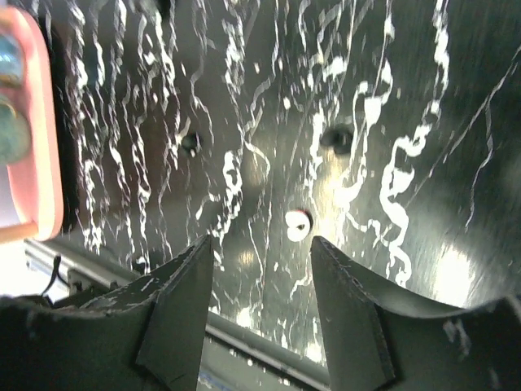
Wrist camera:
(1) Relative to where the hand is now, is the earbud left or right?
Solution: right
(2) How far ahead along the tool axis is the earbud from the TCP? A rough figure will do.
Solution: 10 centimeters
